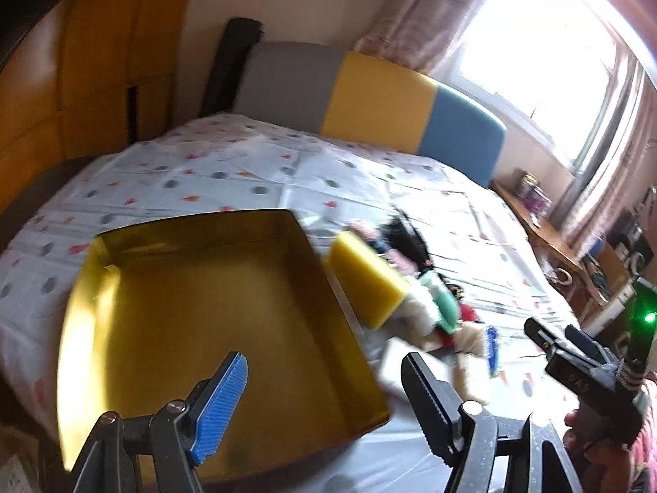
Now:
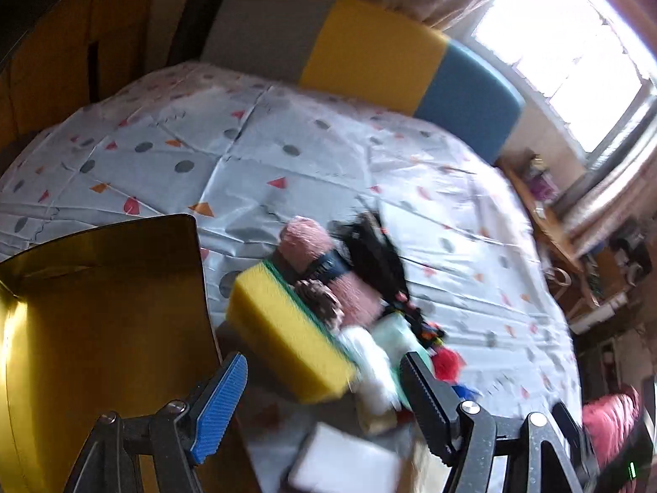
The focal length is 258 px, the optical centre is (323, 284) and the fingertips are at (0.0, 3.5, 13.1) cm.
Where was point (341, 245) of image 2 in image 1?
[384, 236]
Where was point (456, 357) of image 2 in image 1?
[473, 311]
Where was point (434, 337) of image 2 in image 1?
[457, 291]
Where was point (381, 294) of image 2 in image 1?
[416, 263]
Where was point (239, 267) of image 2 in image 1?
[319, 250]
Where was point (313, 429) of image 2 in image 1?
[386, 342]
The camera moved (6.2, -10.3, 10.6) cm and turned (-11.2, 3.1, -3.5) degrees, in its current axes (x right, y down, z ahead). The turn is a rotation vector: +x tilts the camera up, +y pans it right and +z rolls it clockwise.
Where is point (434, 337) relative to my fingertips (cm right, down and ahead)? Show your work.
Match in image 1: (457, 291)
Lens distortion: large, but it mostly cancels out here
Without the rotation = (457, 291) rotated by (11.2, -3.1, 3.5) degrees = (442, 248)
Shift in y = 248 - 337 = -89 px
Pixels from centre = 248 - 284 = -36 px
Depth = (focal length · move down - pixels from centre · move ahead) / shift = (258 · (-10.3) - (-36) · 10.6) / (-89) = (-2657.4 - (-381.6)) / (-89) = -2275.8 / (-89) = 25.6 cm
Right of the camera ≈ 12.0 cm
Down from the camera ≈ 5.6 cm
Offset = (right, down, depth) - fingertips = (12.0, 5.6, 25.6) - (0.0, 3.5, 13.1) = (12.0, 2.1, 12.5) cm
Would the fingertips close on that exact spot? no
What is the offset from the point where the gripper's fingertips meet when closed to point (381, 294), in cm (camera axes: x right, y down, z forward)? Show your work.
Match in image 1: (416, 263)
Lens distortion: small
Without the rotation = (416, 263) rotated by (11.2, -3.1, 3.5) degrees = (406, 217)
Shift in y = 217 - 294 = -77 px
Pixels from centre = 217 - 284 = -67 px
Depth = (focal length · move down - pixels from centre · move ahead) / shift = (258 · (-10.3) - (-67) · 10.6) / (-77) = (-2657.4 - (-710.2)) / (-77) = -1947.2 / (-77) = 25.3 cm
Right of the camera = (x - centre x) · depth / focal length = (381 - 323) · 25.3 / 258 = 5.7 cm
Down from the camera = (y - centre y) · depth / focal length = (294 - 284) · 25.3 / 258 = 1.0 cm
Offset = (right, down, depth) - fingertips = (5.7, 1.0, 25.3) - (0.0, 3.5, 13.1) = (5.7, -2.5, 12.2) cm
Would the fingertips close on that exact spot? no
